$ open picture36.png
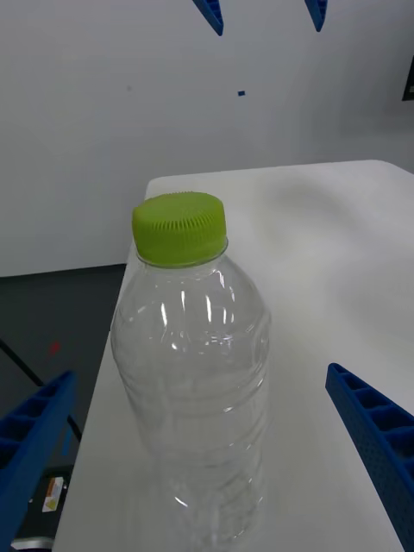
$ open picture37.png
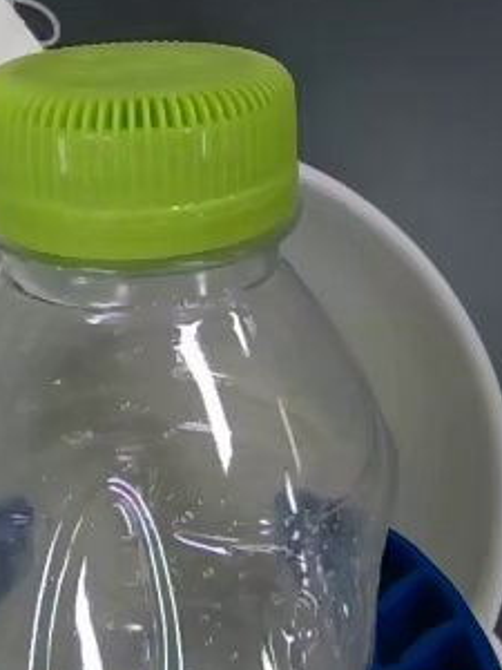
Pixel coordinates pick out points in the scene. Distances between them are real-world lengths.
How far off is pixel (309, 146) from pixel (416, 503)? about 3.4 feet
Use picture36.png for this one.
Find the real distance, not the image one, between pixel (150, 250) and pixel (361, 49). about 6.1 feet
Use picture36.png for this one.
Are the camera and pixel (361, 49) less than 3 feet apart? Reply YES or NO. NO
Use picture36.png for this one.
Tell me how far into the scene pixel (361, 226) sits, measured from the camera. about 1.8 feet
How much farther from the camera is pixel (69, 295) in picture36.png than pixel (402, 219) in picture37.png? 1.7 feet
